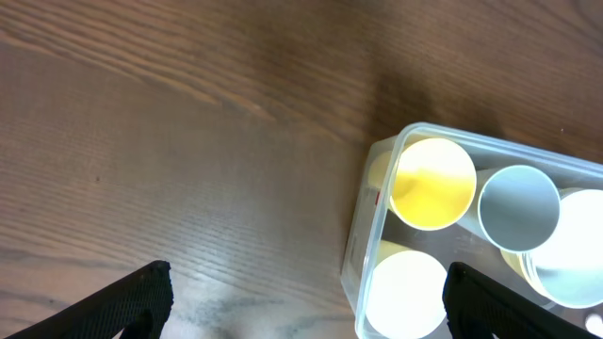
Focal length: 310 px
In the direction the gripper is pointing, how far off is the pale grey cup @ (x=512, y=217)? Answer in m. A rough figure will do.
0.17
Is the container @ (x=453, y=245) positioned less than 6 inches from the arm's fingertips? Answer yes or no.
No
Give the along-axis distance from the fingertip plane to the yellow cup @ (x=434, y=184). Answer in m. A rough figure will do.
0.19
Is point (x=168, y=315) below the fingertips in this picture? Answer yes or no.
Yes
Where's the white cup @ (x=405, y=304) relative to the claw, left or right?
right
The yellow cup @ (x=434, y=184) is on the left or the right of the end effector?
right
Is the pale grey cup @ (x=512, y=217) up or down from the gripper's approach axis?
down
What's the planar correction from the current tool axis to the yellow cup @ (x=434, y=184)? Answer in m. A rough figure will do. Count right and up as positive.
[0.13, -0.07]
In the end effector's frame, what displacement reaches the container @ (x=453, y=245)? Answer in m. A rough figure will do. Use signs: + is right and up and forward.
[0.17, -0.16, 0.21]
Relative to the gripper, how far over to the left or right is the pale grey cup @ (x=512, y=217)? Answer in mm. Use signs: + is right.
202
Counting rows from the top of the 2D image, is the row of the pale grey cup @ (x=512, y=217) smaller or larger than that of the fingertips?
Smaller
